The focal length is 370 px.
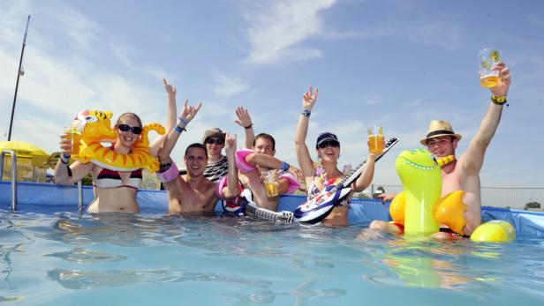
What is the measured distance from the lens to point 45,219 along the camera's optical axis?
13.6 ft

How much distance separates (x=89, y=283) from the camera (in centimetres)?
168

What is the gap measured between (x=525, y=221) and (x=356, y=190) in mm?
2149

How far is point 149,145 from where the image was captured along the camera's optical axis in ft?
16.1

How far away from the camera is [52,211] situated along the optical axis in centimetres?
517

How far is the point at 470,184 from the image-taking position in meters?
3.68

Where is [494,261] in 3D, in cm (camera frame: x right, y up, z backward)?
(154, -75, -254)

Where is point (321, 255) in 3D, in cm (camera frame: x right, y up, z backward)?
(34, -70, -253)

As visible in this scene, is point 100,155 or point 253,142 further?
point 253,142

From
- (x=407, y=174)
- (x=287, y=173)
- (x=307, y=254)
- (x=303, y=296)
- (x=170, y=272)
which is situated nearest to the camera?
(x=303, y=296)

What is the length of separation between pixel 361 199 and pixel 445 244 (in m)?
2.60

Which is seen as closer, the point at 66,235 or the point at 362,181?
the point at 66,235

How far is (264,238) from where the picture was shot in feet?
10.8

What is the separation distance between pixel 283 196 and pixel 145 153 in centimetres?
231

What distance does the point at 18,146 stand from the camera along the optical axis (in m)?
11.5

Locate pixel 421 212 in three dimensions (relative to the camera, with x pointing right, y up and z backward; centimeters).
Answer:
(146, -59, -359)

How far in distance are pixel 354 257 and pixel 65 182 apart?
3.59m

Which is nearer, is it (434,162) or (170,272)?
(170,272)

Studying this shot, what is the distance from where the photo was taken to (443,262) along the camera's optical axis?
2404 millimetres

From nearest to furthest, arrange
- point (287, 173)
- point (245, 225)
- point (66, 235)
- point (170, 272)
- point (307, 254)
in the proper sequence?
point (170, 272)
point (307, 254)
point (66, 235)
point (245, 225)
point (287, 173)

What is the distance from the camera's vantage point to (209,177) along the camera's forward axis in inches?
224

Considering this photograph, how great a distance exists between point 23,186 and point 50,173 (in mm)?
9369

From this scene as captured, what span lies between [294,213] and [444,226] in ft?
5.57
